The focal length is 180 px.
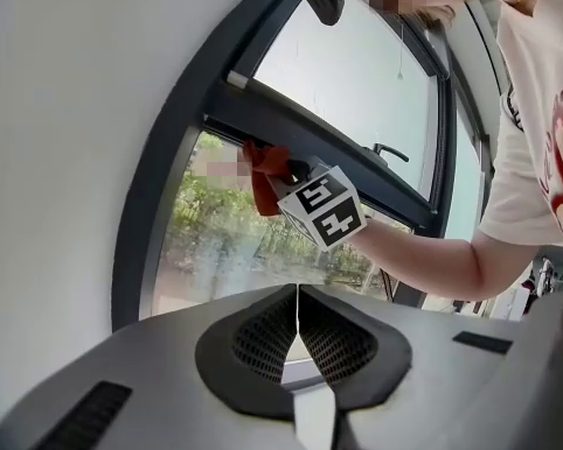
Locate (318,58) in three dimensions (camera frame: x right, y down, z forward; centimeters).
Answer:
(8.7, -41.8, 32.1)

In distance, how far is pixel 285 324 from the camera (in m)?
0.101

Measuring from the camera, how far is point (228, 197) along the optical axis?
15.39 inches

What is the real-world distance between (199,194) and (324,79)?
1.347 ft

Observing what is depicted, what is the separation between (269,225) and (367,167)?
28.7 centimetres

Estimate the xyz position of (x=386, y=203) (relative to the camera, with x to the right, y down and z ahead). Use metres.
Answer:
(0.303, -0.056, 0.458)

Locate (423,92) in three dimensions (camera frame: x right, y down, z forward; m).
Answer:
(0.648, -0.586, 0.514)

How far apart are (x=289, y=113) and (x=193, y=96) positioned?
0.560 ft

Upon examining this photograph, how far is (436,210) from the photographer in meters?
0.602

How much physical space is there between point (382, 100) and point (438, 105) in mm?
546

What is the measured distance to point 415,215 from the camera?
1.777 feet

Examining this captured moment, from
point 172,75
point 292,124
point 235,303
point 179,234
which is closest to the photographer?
point 235,303

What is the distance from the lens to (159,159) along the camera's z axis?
0.179 metres

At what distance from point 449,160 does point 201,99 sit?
0.962m

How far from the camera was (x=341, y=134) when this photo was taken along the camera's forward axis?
330 mm

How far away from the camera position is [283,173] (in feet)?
0.884

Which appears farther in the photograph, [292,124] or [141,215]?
[292,124]

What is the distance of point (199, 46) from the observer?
15.3 centimetres

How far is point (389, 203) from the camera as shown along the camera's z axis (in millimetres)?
463

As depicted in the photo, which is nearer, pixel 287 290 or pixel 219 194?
pixel 287 290

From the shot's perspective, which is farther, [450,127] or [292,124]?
[450,127]

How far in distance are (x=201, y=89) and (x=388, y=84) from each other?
61.6 centimetres

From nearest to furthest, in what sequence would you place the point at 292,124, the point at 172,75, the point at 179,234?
the point at 172,75
the point at 292,124
the point at 179,234
